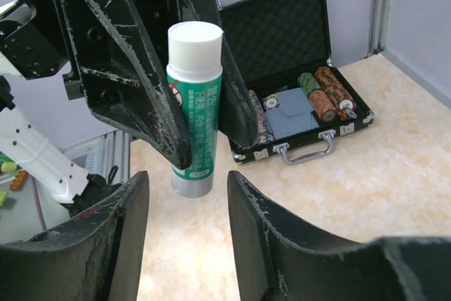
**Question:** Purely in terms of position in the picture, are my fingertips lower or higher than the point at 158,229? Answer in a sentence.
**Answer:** In the picture, the fingertips appear higher than the point at 158,229.

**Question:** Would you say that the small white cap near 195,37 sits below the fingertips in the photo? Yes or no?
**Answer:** No.

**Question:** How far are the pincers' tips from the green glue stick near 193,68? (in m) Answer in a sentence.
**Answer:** The green glue stick near 193,68 lies roughly 0.067 meters from the fingertips.

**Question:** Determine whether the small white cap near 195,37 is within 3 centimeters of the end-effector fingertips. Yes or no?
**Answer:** no

